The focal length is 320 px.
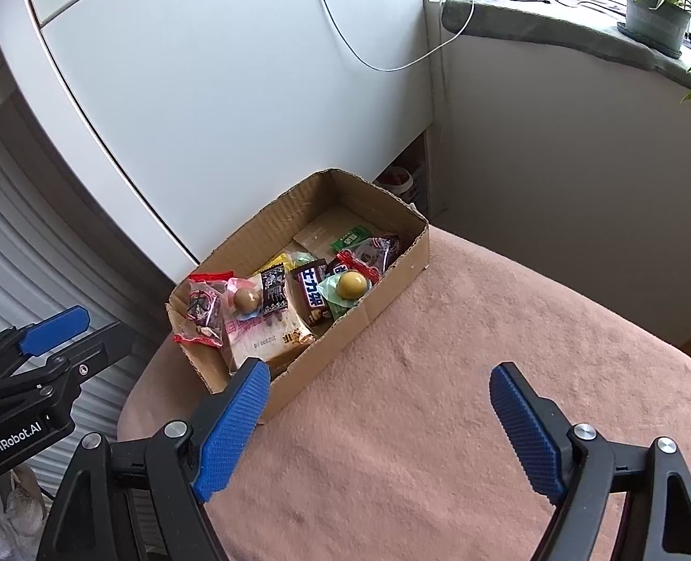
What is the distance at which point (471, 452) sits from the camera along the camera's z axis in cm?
23.8

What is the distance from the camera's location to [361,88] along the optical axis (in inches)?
18.97

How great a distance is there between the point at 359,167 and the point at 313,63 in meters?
0.23

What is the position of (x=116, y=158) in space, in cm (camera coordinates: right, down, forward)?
(-23.5, -12.0, 25.2)

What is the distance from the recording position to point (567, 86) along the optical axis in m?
0.41

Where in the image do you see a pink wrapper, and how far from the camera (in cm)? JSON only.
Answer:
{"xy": [245, 300], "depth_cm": 30.9}

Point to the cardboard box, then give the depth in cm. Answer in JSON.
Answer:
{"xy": [370, 308], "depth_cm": 30.1}

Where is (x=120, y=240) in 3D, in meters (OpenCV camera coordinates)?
(-0.340, -0.058, 0.400)

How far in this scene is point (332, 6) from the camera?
0.34m

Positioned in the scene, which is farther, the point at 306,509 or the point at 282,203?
the point at 282,203

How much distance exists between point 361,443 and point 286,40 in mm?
468

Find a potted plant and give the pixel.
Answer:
[657,16]

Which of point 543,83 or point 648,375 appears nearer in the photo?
point 648,375

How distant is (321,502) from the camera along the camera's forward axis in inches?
9.46

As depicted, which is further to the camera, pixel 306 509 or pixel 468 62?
pixel 468 62

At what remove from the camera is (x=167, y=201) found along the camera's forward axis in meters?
0.33

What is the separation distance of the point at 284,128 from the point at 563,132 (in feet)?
1.75

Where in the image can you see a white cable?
(383,69)

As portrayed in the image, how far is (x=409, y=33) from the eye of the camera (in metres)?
0.49

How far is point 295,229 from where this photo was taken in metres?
0.41

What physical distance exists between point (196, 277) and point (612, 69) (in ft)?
2.31

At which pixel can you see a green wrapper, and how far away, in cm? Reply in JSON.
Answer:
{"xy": [332, 288], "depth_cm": 31.8}

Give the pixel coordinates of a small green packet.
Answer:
(352, 237)
